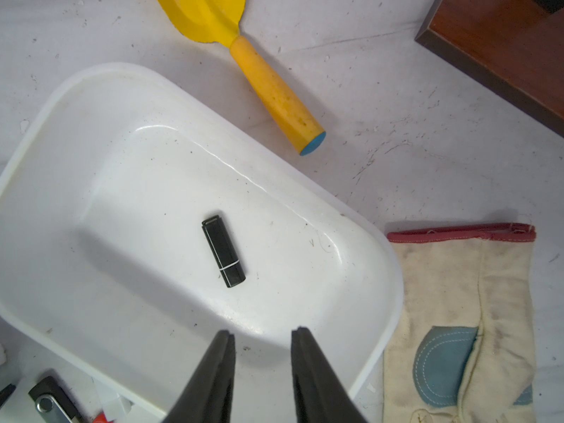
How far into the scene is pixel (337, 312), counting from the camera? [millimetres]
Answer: 206 mm
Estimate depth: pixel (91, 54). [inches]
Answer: 7 in
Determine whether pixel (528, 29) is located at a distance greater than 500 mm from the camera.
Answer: No
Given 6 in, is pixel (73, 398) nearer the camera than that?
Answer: No
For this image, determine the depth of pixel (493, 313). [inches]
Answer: 9 in
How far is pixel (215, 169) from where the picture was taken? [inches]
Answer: 8 in
